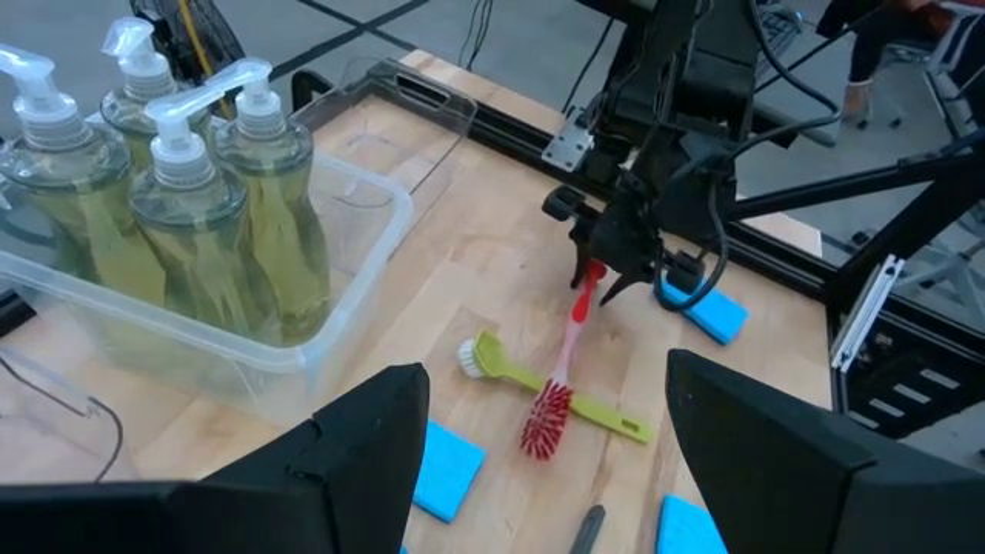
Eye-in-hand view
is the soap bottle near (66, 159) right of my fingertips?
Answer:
no
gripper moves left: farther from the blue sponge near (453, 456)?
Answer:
no
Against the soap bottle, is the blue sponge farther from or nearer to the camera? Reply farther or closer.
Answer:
farther
